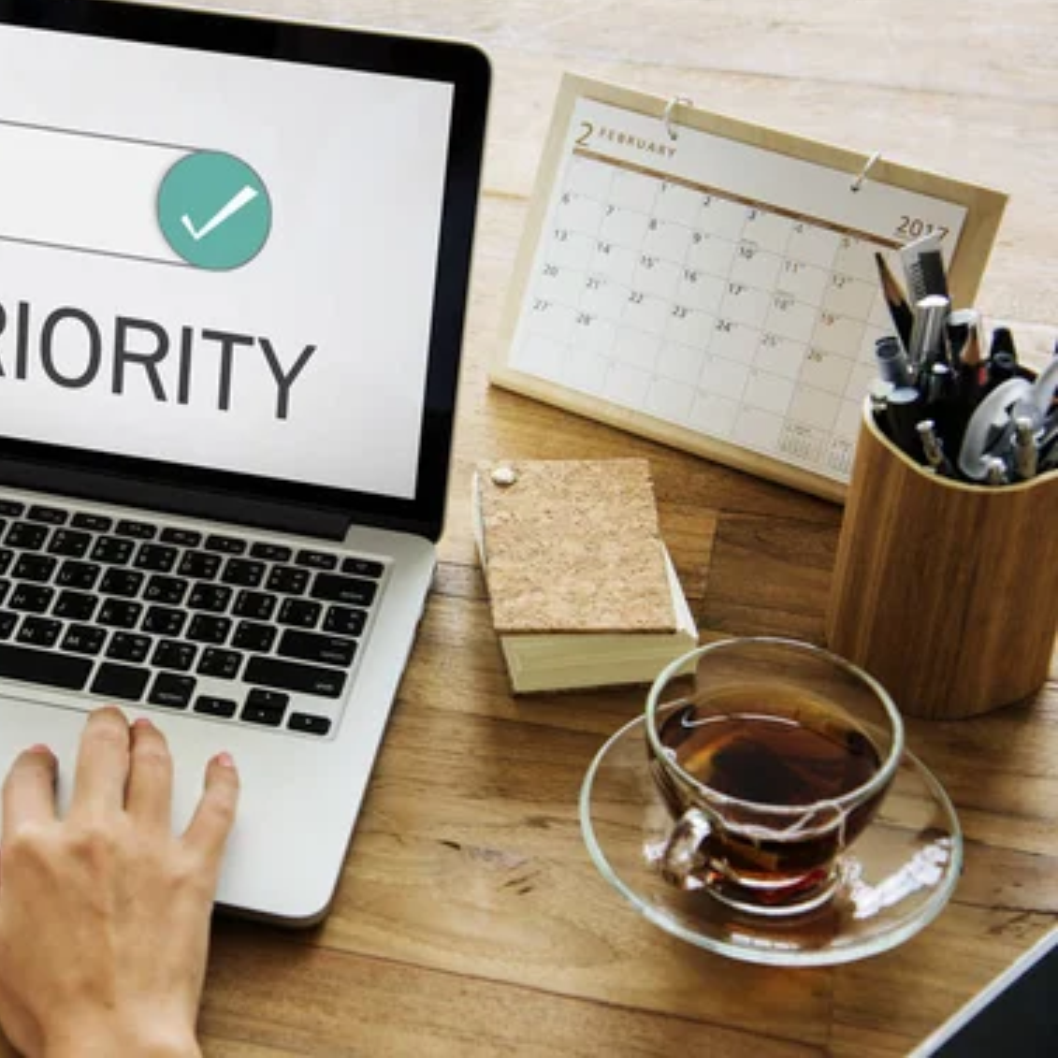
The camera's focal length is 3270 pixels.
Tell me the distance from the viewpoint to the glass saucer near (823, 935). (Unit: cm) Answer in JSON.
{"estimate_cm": 124.4}
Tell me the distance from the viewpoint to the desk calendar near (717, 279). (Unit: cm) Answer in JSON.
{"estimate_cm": 143.2}
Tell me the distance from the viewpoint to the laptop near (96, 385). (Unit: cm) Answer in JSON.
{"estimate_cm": 140.8}
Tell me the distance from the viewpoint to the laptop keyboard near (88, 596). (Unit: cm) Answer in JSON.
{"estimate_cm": 136.6}
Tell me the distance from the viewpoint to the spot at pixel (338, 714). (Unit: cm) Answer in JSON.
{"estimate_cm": 132.0}
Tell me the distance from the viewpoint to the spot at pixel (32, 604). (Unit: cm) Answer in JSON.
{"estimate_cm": 136.3}
